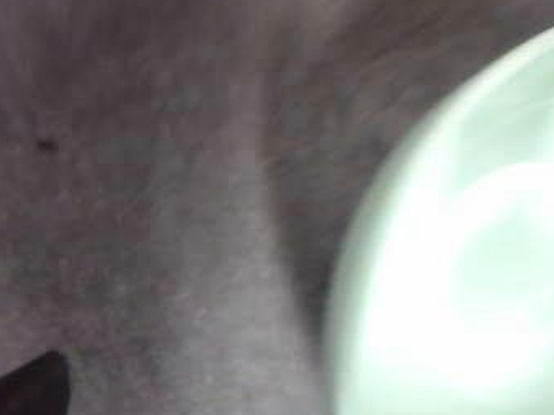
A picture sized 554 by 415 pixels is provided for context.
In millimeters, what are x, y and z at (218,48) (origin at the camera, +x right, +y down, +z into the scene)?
(-13, -36, 170)

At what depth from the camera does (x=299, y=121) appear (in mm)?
175

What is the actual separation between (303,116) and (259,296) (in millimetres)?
44

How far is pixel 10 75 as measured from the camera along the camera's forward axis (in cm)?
16.1

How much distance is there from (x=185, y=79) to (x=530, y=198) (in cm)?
9.1

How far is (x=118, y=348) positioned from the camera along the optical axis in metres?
0.169

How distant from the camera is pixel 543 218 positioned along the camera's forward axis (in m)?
0.187

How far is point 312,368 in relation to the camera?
0.588 ft

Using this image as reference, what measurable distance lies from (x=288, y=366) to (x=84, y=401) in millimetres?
46

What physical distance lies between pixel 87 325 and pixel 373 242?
65 mm

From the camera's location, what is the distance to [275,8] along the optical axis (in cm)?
17.2

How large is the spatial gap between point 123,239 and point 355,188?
0.181ft

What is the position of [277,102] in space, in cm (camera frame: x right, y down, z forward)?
(0.0, -2.5, 17.3)

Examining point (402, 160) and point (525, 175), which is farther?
point (525, 175)

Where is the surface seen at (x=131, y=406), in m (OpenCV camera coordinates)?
(-0.032, 0.044, 0.170)

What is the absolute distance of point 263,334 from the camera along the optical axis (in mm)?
176

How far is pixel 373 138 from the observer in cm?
17.9

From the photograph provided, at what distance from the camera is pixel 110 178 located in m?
0.167

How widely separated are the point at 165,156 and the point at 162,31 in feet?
0.090

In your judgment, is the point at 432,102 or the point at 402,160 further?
the point at 432,102
